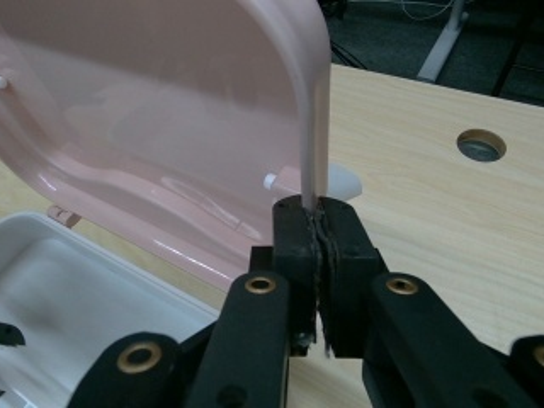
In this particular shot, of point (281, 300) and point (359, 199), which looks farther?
point (359, 199)

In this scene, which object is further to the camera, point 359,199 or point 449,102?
point 449,102

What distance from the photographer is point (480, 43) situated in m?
1.493

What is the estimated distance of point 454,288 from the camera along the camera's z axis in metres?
0.309

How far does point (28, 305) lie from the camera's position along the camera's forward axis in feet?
0.765

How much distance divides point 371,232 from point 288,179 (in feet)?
0.732

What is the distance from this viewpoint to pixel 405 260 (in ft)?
1.079

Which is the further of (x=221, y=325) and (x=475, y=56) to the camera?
(x=475, y=56)

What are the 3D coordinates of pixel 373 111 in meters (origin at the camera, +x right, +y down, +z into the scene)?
(0.123, -0.112, 0.445)

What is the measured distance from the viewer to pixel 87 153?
0.228m

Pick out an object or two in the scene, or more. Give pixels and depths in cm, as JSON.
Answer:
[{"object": "pink lid", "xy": [174, 128], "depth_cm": 17.7}]

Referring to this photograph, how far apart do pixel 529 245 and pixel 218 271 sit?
0.938 feet

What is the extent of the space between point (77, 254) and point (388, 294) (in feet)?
0.778

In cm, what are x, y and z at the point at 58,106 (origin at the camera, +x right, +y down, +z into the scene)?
(-12.0, -5.5, 21.0)

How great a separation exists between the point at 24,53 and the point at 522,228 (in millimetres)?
397

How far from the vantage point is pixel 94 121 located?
20.5 cm

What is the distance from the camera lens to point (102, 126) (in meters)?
0.205

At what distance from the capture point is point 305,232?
0.088 metres
